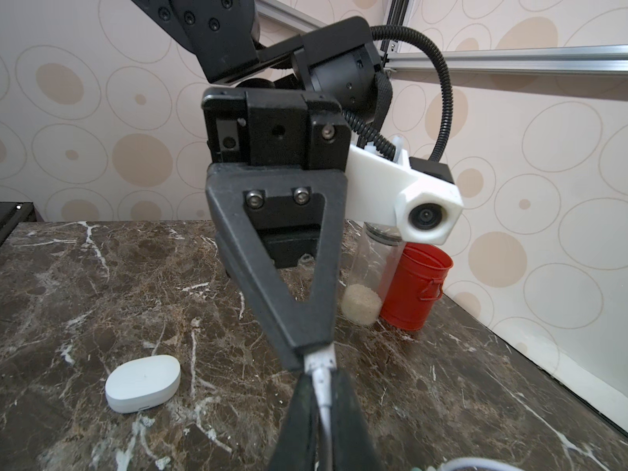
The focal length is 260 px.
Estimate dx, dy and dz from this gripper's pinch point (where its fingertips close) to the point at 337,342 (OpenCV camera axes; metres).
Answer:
(0.030, 0.092, 0.279)

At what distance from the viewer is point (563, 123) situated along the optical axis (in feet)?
1.376

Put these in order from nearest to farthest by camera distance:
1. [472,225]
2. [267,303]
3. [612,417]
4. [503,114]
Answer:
[267,303]
[612,417]
[503,114]
[472,225]

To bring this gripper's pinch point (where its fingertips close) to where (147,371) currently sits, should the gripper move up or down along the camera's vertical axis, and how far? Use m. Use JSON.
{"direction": "down", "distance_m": 0.072}

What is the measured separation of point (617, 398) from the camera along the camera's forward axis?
383 mm

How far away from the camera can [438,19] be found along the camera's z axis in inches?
23.01

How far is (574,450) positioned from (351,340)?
288 millimetres

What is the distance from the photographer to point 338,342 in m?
0.377

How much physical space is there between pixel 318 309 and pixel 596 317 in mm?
553

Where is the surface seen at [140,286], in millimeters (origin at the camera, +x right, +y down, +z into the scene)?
(-250, 69, 389)

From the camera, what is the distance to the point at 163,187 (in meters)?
0.603

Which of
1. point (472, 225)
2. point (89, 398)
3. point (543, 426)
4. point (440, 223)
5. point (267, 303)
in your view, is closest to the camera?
point (267, 303)

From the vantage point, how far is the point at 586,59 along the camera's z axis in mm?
362

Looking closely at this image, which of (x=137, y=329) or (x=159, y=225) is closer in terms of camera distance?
(x=137, y=329)

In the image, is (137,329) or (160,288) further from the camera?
(160,288)

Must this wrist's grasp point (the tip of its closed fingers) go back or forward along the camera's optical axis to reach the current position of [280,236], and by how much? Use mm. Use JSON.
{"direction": "forward", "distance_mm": 39}

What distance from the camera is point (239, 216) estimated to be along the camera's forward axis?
10.8 cm

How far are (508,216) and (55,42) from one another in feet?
2.755

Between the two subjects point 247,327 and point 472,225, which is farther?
point 472,225

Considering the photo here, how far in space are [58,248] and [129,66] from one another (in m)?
0.320

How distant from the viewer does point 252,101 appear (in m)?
0.114

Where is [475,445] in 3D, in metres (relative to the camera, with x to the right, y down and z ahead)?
(0.180, 0.218, 0.287)

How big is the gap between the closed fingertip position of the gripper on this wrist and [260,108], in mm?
106

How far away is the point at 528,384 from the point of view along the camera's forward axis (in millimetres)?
381

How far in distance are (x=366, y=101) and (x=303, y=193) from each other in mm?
111

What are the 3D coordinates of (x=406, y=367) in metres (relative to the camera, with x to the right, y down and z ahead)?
(0.130, 0.171, 0.363)

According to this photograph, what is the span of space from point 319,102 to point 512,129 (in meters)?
0.534
